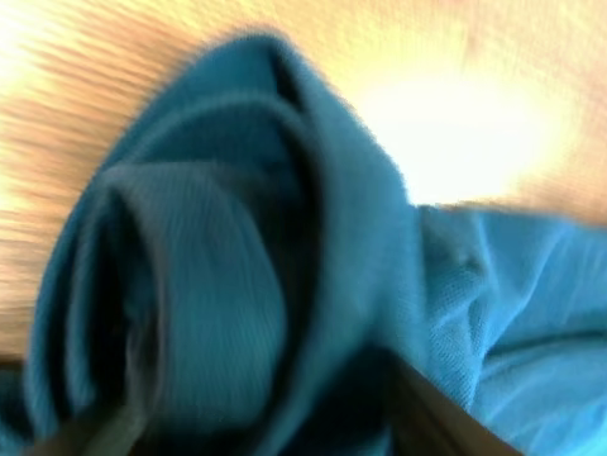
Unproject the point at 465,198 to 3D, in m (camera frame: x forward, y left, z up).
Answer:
(0.185, -0.071, 0.013)

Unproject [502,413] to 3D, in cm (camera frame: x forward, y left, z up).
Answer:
(21.9, -10.4, -9.7)

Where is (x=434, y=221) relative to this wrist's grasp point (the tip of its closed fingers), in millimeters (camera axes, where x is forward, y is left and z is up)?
(79, -61, 37)

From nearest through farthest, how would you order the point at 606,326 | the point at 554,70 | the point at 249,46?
the point at 249,46 → the point at 554,70 → the point at 606,326

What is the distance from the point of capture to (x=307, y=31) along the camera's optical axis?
0.400 feet

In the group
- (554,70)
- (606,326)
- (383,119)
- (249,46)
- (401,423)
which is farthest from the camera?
(606,326)

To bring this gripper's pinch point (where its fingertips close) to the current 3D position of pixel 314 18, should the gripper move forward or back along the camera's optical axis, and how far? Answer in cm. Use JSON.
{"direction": "forward", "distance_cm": 2.7}

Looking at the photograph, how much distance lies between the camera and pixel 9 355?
0.094 m

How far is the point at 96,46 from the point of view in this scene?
9.1cm

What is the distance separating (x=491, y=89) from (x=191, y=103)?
0.133m

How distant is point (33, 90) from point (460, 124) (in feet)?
0.494

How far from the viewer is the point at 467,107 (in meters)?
0.171

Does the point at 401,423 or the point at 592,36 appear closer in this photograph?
the point at 401,423

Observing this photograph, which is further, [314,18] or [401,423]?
[314,18]

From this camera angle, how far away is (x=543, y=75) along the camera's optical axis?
198 millimetres

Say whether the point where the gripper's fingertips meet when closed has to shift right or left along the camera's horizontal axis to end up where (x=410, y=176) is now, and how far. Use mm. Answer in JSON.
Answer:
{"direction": "right", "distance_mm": 48}

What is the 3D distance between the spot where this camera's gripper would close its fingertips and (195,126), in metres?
0.065

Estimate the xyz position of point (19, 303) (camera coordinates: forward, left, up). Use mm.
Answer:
(93, 68, -18)

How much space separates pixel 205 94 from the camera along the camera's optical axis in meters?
0.107

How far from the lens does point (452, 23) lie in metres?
0.156

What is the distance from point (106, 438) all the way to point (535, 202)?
22.3 centimetres

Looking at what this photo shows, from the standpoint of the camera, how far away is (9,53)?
0.082 m

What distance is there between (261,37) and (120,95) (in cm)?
4.2

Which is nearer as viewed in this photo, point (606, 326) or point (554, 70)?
point (554, 70)

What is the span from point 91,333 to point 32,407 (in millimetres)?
23

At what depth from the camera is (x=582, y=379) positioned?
0.247 metres
